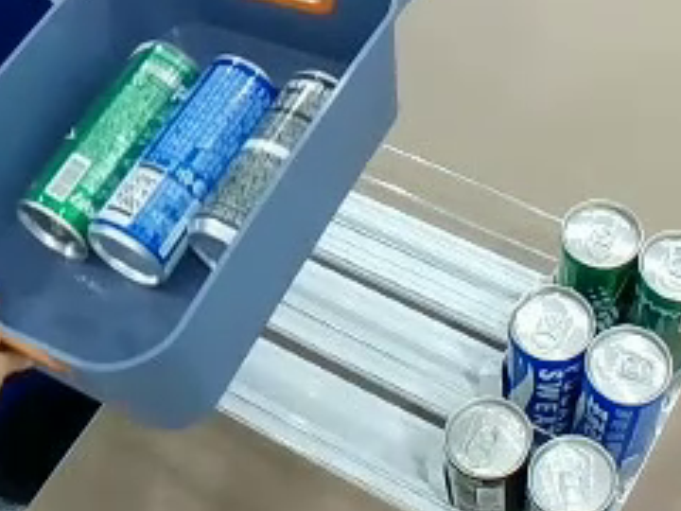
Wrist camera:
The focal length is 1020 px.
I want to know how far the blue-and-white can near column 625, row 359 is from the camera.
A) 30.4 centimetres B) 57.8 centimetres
B)
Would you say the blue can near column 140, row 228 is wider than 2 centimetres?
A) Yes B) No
A)
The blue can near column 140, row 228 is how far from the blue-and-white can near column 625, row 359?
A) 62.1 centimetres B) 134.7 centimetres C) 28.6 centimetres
C)
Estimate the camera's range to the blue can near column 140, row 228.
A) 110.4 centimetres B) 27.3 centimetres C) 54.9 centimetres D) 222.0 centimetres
C)
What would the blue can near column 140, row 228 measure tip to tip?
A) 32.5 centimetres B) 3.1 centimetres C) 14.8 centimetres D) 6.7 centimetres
C)
